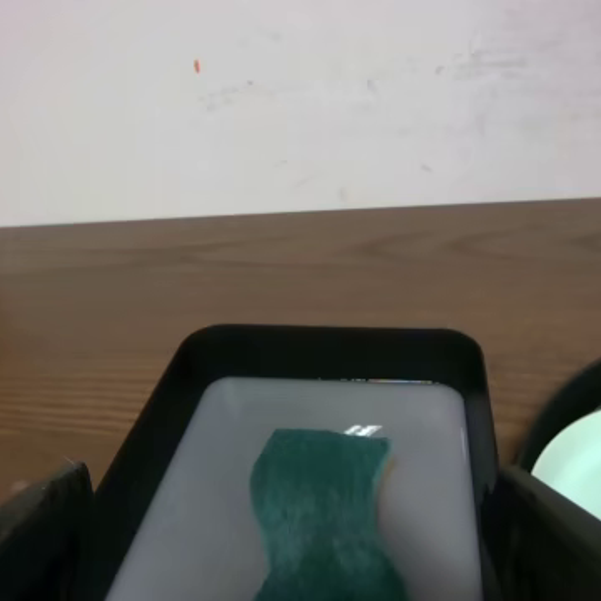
Prompt: Distance, please: fingertips to the green scouring sponge.
Response: 17.6 cm, roughly.

